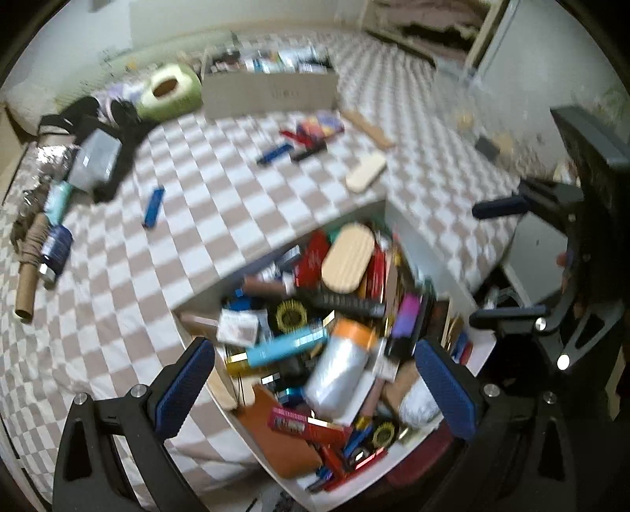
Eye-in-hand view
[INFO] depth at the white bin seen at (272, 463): 179mm
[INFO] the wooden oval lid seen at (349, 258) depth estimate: 269mm
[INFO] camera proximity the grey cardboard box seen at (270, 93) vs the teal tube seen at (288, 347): the teal tube
